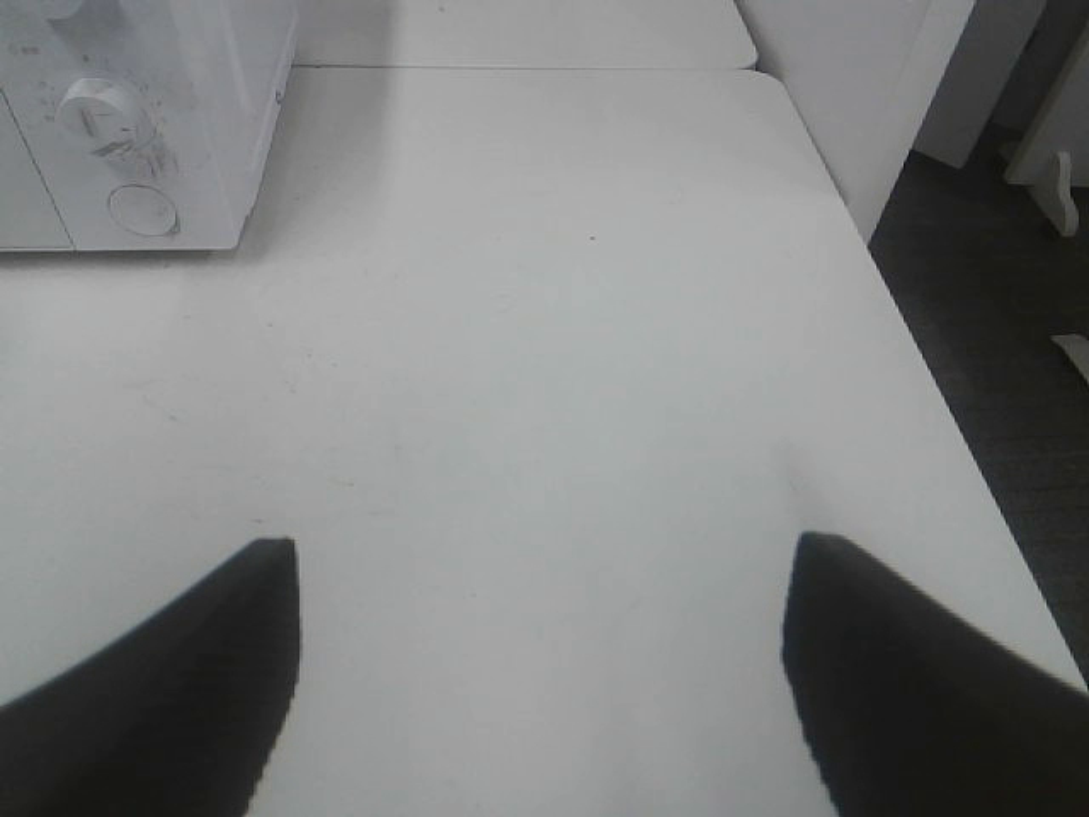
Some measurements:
In reality, the round button seen at (142, 208) is 1.4 in wide.
The round button seen at (142, 208) is at a depth of 19.0 in.
